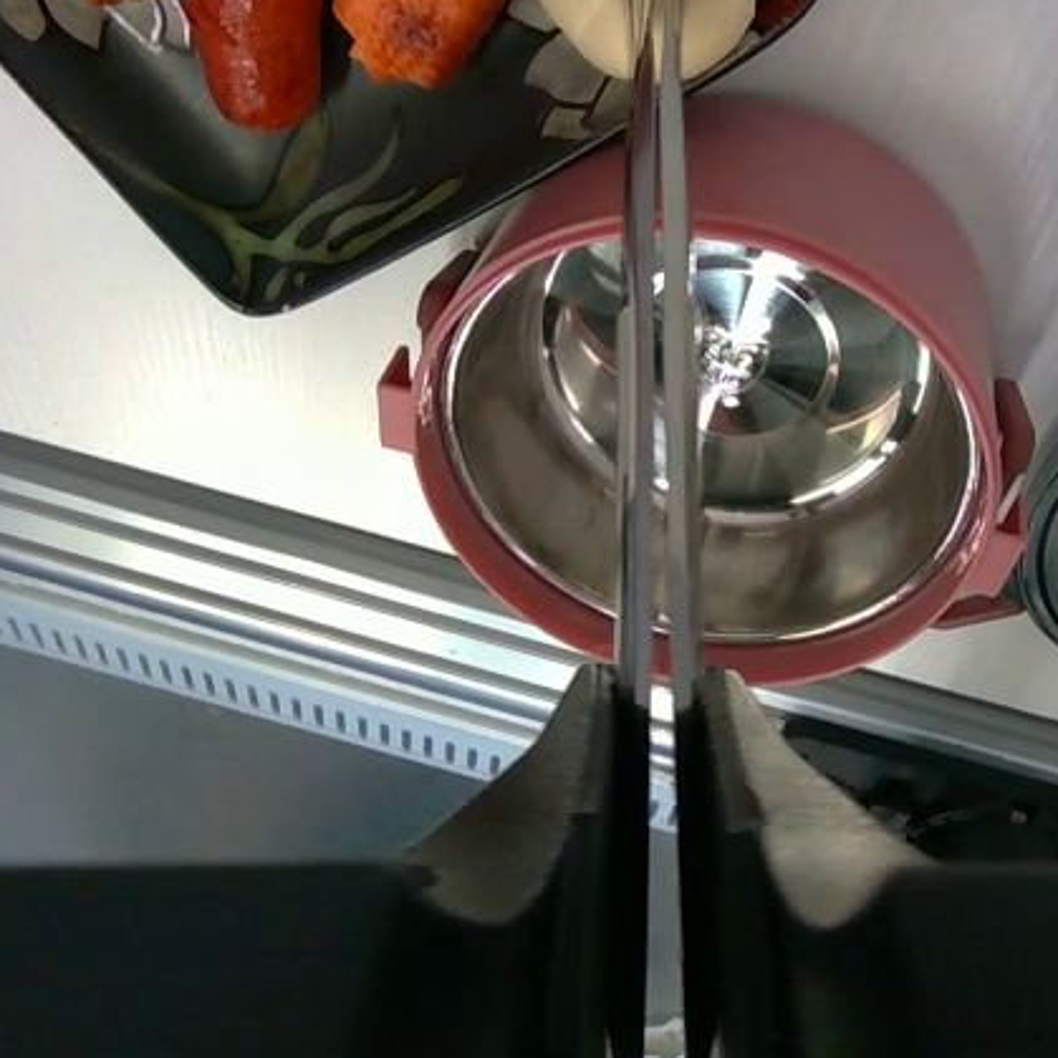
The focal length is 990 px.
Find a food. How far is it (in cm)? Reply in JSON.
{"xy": [420, 1], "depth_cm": 20.8}
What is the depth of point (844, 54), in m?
0.225
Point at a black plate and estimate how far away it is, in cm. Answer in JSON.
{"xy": [286, 215], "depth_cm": 26.4}
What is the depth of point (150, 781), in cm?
56.1
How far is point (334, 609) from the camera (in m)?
0.413
